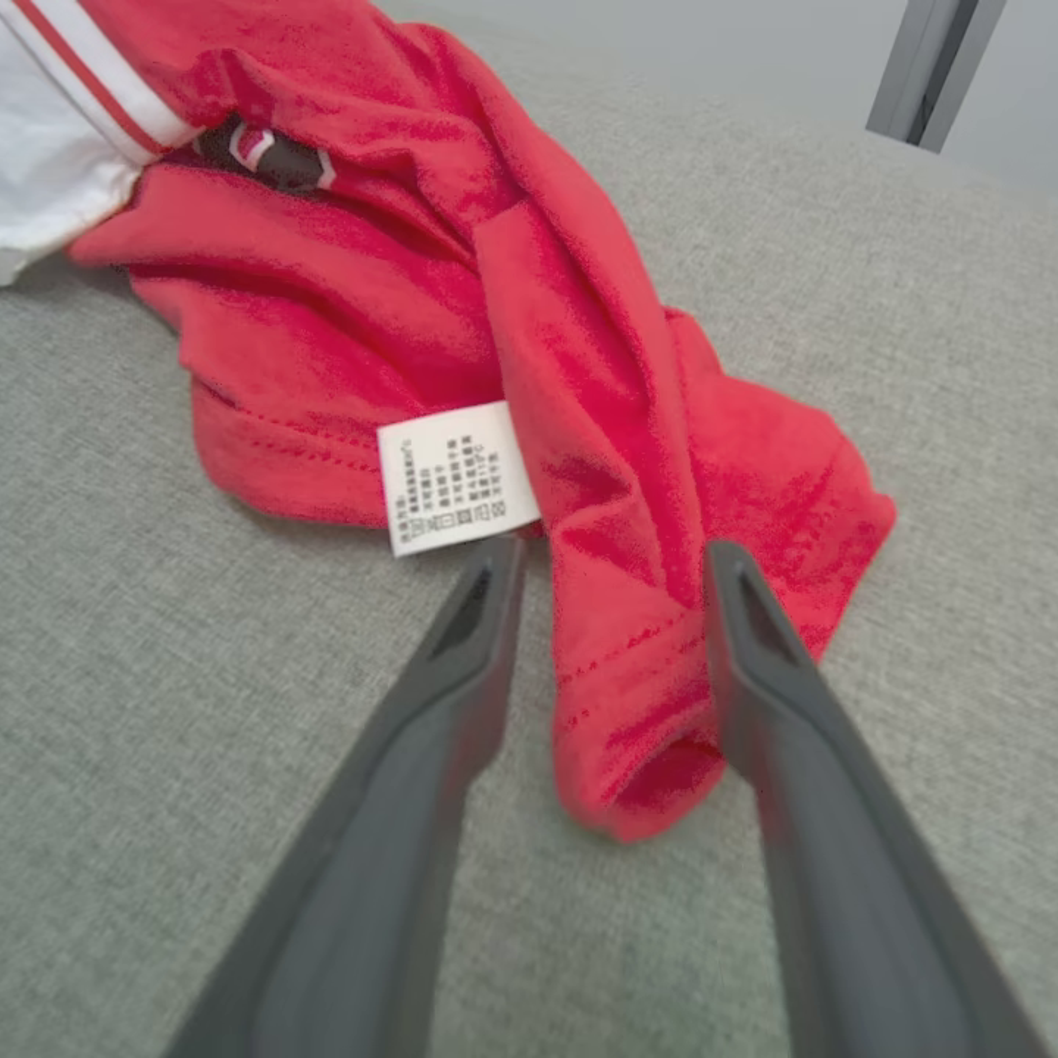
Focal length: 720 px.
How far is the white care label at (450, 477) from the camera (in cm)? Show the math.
Actual size ≈ 2.6 cm
Edge pixels: (385, 493), (522, 461)
Size in the image = √((522 − 385)² + (493 − 461)²) = 141 px
Distance from the camera = focal length × actual size / size in the image = 720 × 2.6 / 141 = 13.3 cm
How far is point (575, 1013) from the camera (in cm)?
9.9
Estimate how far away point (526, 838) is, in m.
0.112
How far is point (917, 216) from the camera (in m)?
0.253
